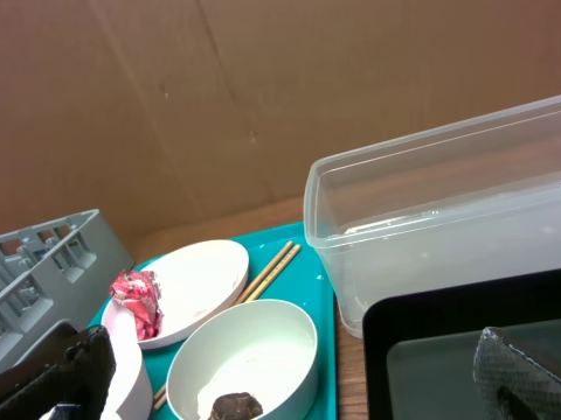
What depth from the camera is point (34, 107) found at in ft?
2.037

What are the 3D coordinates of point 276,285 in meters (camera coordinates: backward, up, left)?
(-0.441, -0.087, 0.004)

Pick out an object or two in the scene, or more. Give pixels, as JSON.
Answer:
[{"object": "tub", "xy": [483, 200]}]

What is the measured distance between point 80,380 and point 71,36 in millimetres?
615

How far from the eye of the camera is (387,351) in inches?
11.88

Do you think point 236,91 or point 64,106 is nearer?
point 236,91

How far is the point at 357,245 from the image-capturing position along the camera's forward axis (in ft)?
0.948

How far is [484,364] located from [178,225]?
642 millimetres

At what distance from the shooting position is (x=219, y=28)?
0.527m

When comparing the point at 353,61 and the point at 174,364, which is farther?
the point at 353,61

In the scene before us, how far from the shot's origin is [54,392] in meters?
0.074

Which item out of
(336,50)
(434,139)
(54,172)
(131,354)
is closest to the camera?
(131,354)

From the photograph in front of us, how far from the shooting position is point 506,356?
0.263 feet

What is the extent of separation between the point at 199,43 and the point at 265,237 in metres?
0.291

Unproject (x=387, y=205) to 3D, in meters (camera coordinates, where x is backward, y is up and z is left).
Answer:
(-0.451, 0.005, -0.129)

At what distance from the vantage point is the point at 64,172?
0.670 metres

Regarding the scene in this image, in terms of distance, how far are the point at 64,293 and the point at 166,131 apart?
0.279 metres

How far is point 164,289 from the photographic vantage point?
1.669ft
